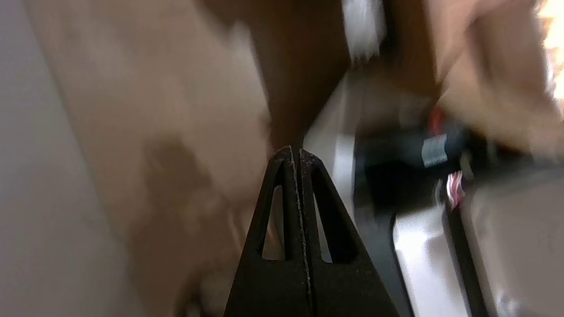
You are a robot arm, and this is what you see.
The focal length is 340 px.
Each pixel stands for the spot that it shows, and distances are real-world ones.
Input: Judging from the image, how far is the point at x=500, y=213 from the point at x=192, y=78? Tell me briefly.
Output: Just about 704 millimetres.
Input: Please compute the straight-line distance between the point at x=257, y=90 and the point at x=222, y=83. Tell me briefly.
Output: Roughly 88 millimetres in a straight line.
Input: What's the camera's distance to the point at x=222, y=83? Tell me briefly.
Output: About 830 millimetres from the camera.
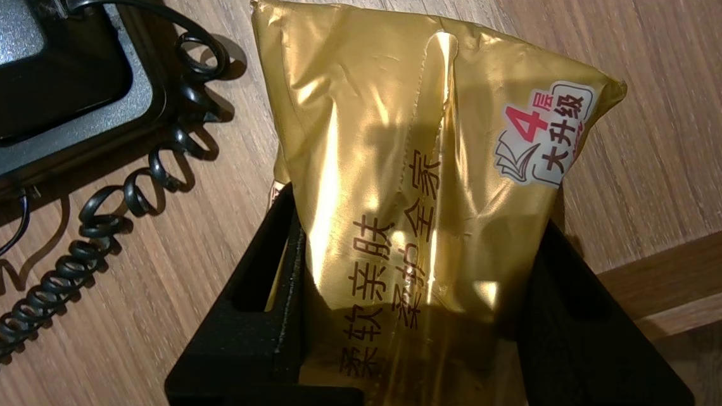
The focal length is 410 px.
Input: Judging from the image, how far is the point at x=44, y=96 from the point at x=121, y=195? Tell me briefly.
Output: Just about 62 millimetres.
Input: Please compute the straight-line distance between the point at x=46, y=395 and the point at x=49, y=384. Tell me briefly.
Output: Roughly 7 millimetres in a straight line.
Input: What's the camera's distance to the point at x=49, y=384? Tell me briefly.
Output: About 215 millimetres from the camera.
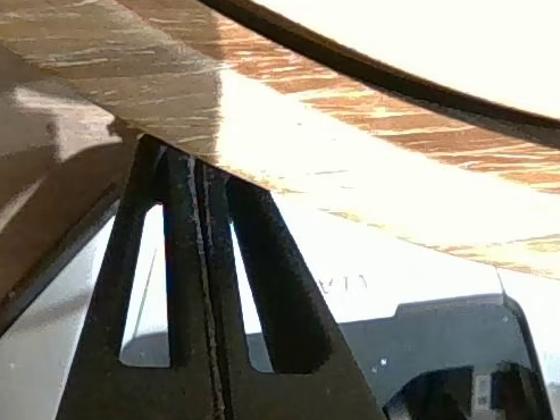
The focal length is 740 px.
Input: Judging from the image, how far is the point at x=18, y=210 from the point at x=32, y=216? Tell me briefly.
Output: Just about 15 millimetres.
Input: Please compute the straight-line distance between the point at x=5, y=252 and the point at x=49, y=329. Tell me briefly.
Output: Roughly 282 millimetres in a straight line.
Input: What's the camera's distance to the point at x=32, y=216? Tell me briefly.
Output: About 720 millimetres from the camera.
